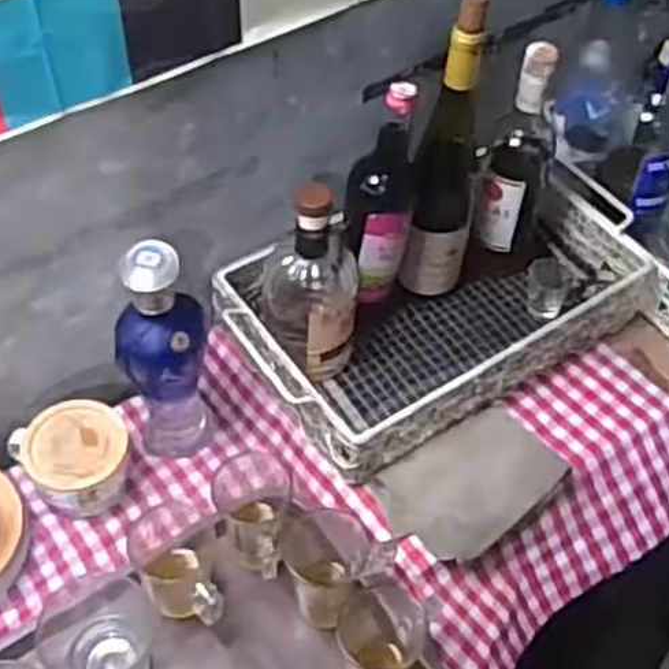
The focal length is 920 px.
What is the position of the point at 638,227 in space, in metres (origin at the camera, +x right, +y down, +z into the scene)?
(0.343, -0.120, 1.046)

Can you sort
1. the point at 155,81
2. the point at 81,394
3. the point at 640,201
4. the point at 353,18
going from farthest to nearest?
the point at 640,201 > the point at 81,394 > the point at 353,18 > the point at 155,81

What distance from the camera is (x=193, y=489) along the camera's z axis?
0.928 meters

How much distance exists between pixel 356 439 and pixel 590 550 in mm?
274

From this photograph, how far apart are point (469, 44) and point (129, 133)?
30.4 centimetres

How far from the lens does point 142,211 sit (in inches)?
33.15

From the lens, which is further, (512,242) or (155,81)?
(512,242)

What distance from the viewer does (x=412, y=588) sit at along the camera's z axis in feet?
2.739

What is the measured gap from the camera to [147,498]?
0.915 meters

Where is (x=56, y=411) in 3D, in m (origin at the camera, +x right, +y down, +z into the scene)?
(-0.270, 0.075, 0.896)

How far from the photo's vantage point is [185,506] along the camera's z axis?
35.91 inches

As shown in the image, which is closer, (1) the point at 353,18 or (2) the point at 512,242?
(1) the point at 353,18

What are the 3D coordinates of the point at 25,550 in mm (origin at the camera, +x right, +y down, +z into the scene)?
(-293, 205, 872)

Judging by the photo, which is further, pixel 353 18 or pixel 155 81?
pixel 353 18

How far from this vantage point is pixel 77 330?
882 mm

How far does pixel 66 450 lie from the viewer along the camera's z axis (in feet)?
2.862

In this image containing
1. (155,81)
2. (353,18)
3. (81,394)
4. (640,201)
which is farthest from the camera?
(640,201)

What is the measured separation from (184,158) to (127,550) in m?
0.376

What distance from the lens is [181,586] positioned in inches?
32.43

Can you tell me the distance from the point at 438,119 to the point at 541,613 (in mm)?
489

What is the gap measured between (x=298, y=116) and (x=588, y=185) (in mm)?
345

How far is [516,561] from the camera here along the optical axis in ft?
2.926

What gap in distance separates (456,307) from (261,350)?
0.243 meters
